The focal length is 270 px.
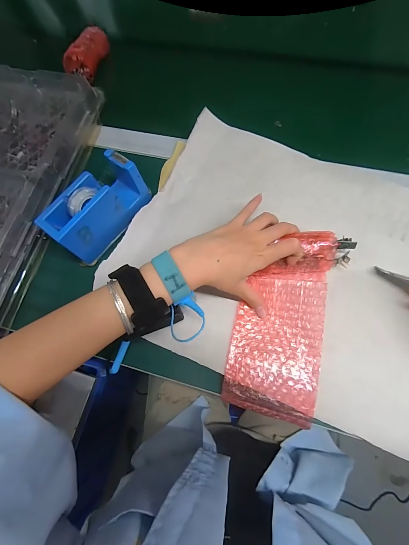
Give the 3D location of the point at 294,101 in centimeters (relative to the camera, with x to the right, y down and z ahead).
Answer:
(17.5, -33.4, 52.4)

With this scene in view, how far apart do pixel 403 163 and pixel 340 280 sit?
0.214 meters

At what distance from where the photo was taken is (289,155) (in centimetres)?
37.8

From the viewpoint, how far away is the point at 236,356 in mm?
306

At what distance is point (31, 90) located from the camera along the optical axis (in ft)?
1.411

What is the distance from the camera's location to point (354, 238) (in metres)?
0.346

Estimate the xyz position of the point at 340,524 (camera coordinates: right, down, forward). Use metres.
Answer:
(0.154, 0.286, 0.305)

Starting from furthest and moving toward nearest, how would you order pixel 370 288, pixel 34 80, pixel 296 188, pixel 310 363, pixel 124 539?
pixel 34 80 → pixel 296 188 → pixel 370 288 → pixel 310 363 → pixel 124 539

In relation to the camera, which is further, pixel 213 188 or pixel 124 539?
pixel 213 188

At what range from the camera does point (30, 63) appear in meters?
1.009

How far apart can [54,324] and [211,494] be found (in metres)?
0.221

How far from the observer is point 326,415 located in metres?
0.283

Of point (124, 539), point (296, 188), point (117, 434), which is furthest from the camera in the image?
point (117, 434)

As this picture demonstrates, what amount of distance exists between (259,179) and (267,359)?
0.238 m

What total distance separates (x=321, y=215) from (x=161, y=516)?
36.1 centimetres

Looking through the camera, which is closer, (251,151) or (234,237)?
(234,237)

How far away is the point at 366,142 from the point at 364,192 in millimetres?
129

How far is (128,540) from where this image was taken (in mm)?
215

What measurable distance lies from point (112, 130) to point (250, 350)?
410 millimetres

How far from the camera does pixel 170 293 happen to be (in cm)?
24.9

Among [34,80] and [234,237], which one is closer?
[234,237]

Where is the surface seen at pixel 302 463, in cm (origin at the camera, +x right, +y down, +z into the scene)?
(14.9, 29.1, 41.0)

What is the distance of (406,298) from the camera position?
1.033 feet
